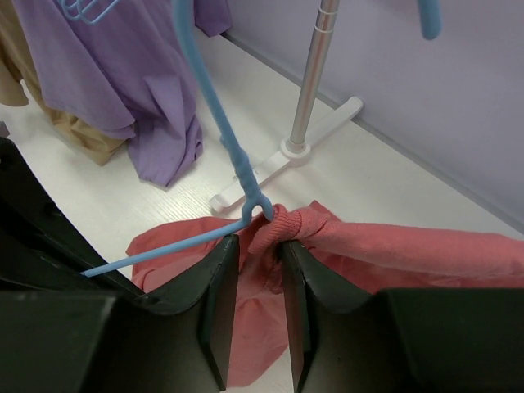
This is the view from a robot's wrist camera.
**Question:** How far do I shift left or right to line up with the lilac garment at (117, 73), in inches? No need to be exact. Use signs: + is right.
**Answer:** -8

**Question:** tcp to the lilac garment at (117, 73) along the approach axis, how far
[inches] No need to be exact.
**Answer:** 14

